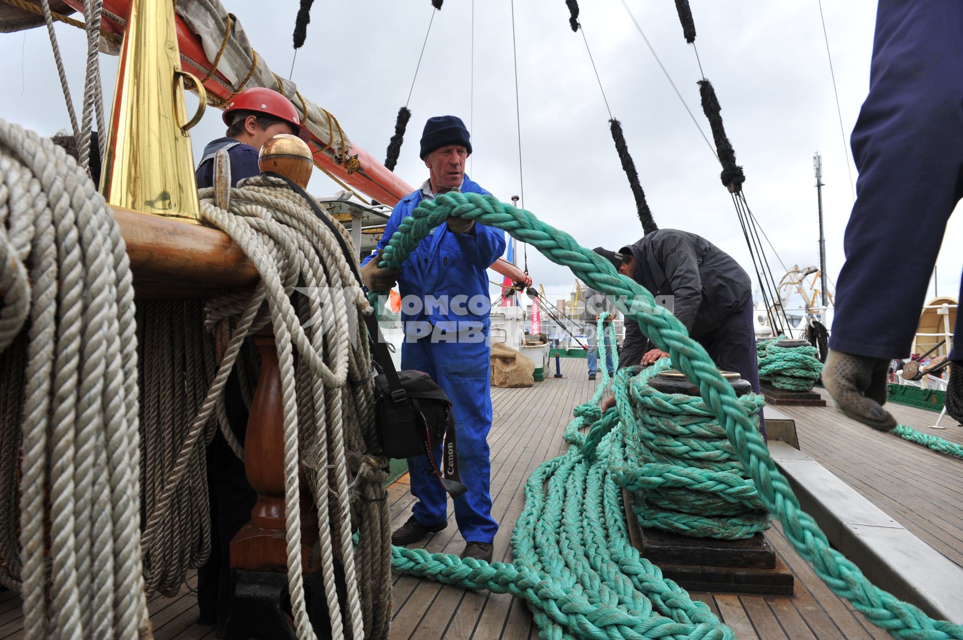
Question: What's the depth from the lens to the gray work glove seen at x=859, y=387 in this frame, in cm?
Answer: 119.8 centimetres

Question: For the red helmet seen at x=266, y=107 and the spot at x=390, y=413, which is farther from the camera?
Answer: the red helmet seen at x=266, y=107

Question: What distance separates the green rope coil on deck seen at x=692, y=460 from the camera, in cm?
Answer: 206.1 centimetres

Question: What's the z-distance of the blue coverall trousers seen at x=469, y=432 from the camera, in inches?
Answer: 89.7 inches

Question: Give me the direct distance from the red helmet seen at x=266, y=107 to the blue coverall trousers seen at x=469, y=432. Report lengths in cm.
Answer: 141.9 centimetres

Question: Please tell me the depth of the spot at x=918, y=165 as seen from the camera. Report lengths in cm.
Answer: 108.8 centimetres

